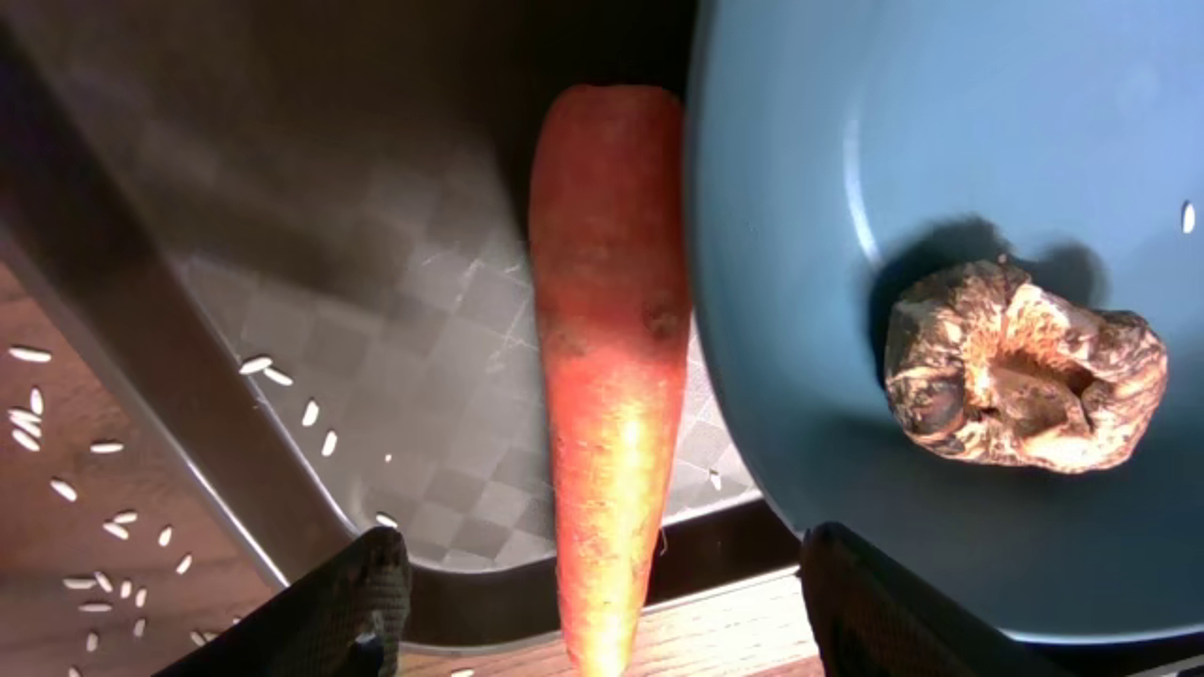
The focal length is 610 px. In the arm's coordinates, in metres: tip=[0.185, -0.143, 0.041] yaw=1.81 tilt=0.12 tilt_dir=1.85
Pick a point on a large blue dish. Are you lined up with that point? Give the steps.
Large blue dish: pixel (909, 125)
Spot straight below the gripper: (587, 467)
Gap right in the image ≈ 0.063 m
Gap up in the image ≈ 0.059 m
Image right, in the arm's axes = (cos(yaw), sin(yaw)) = (cos(1.81), sin(1.81)) = (-0.237, 0.972)
Image up, in the arm's axes = (-sin(yaw), cos(yaw)) = (-0.972, -0.237)
Move = gap right × image right + gap up × image up = 0.063 × (-0.237, 0.972) + 0.059 × (-0.972, -0.237) = (-0.072, 0.047) m
Target = tip + move = (0.185, -0.143) + (-0.072, 0.047) = (0.113, -0.096) m
Distance to move = √((-0.072)² + 0.047²) = 0.086 m
Lined up (within 0.02 m)? 0.086 ≥ 0.02, so no
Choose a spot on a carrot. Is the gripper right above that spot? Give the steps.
Carrot: pixel (608, 251)
Spot straight below the gripper: (587, 467)
Gap right in the image ≈ 0.002 m
Gap up in the image ≈ 0.043 m
Image right, in the arm's axes = (cos(yaw), sin(yaw)) = (cos(1.81), sin(1.81)) = (-0.237, 0.972)
Image up, in the arm's axes = (-sin(yaw), cos(yaw)) = (-0.972, -0.237)
Move = gap right × image right + gap up × image up = 0.002 × (-0.237, 0.972) + 0.043 × (-0.972, -0.237) = (-0.042, -0.008) m
Target = tip + move = (0.185, -0.143) + (-0.042, -0.008) = (0.143, -0.151) m
Distance to move = √((-0.042)² + (-0.008)²) = 0.043 m
Lined up (within 0.02 m)? 0.043 ≥ 0.02, so no
